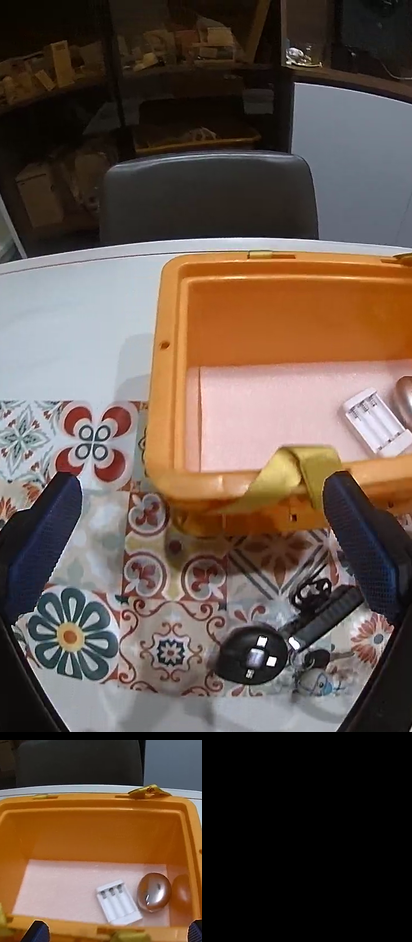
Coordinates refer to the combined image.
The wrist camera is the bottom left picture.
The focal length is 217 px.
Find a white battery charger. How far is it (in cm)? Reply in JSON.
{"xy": [117, 902], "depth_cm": 32.7}
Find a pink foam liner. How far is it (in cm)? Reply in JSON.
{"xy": [62, 884], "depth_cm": 35.9}
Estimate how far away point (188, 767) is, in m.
0.86
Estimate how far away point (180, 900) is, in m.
0.26
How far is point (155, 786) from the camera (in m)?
0.26
